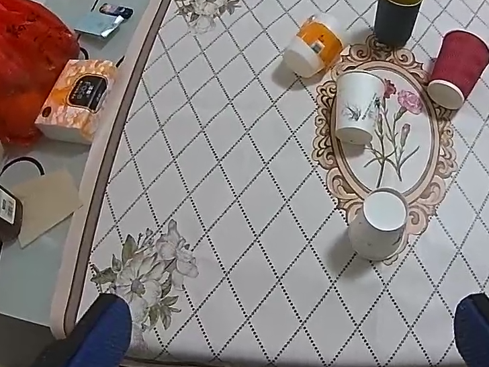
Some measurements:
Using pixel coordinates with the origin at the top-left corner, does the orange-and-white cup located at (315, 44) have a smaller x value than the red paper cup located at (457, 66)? Yes
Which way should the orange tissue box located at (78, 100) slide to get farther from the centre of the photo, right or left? Left
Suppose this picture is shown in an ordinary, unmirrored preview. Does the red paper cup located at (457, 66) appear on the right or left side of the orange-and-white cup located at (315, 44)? Right
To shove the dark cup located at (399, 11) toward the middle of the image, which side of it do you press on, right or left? Right
